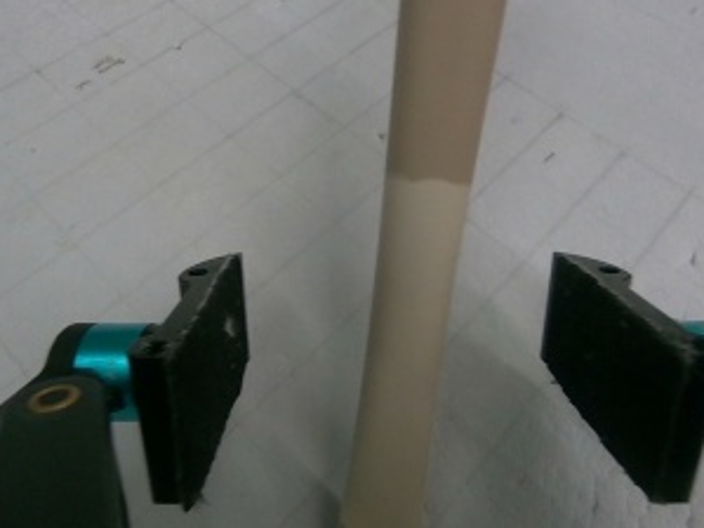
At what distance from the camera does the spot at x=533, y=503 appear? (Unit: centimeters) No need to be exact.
10 cm.
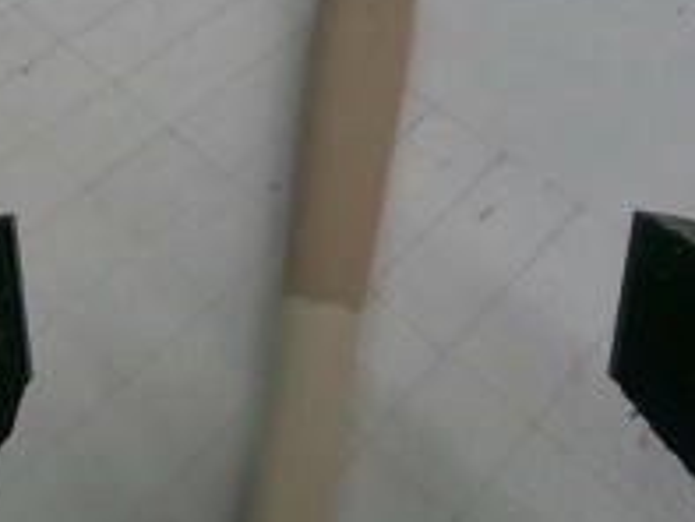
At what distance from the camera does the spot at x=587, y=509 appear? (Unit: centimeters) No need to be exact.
14 cm.
